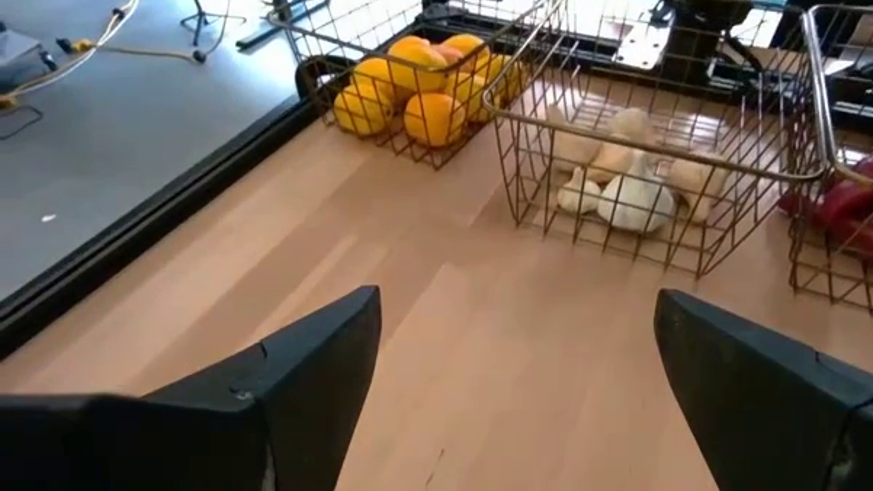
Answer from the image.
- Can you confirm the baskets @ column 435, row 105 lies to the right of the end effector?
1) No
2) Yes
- 1
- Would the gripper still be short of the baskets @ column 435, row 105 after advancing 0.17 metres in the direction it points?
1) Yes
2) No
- 1
